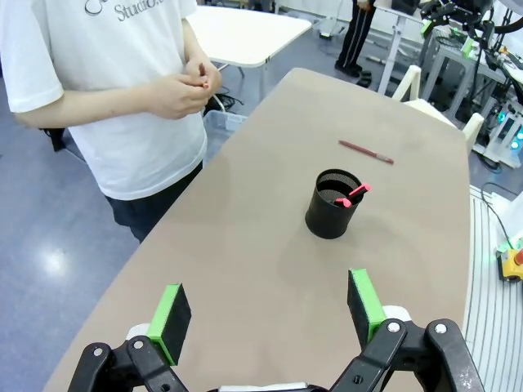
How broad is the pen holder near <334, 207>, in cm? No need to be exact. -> Roughly 7 cm.
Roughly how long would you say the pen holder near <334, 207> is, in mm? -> Somewhere around 126 mm.
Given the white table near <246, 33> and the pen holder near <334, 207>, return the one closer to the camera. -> The pen holder sits closer.
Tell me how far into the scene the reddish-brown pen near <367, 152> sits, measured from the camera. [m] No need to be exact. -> 0.67 m from the camera.
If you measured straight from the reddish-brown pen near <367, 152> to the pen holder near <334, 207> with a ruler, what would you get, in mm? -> approx 283 mm
